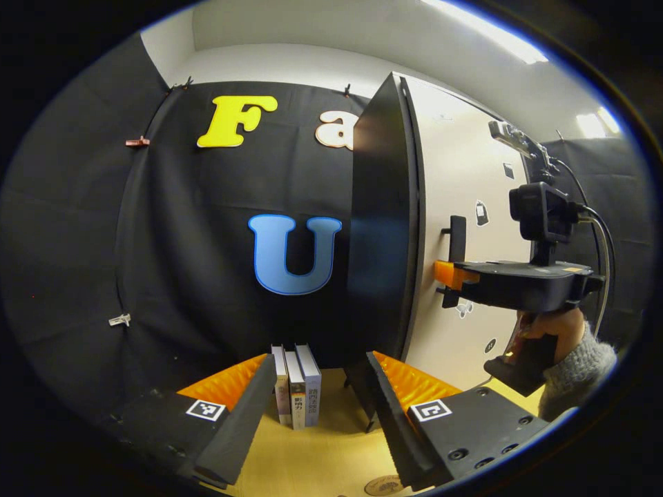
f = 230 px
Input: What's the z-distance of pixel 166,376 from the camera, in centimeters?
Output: Roughly 56.2 centimeters from the viewpoint.
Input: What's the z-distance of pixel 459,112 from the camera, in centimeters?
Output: Roughly 32.8 centimeters from the viewpoint.
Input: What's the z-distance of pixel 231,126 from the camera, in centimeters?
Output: Roughly 65.4 centimeters from the viewpoint.
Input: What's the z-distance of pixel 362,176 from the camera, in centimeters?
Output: Roughly 55.1 centimeters from the viewpoint.
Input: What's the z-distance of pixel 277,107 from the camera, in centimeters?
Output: Roughly 71.2 centimeters from the viewpoint.
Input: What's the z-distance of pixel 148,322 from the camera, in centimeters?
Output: Roughly 55.7 centimeters from the viewpoint.
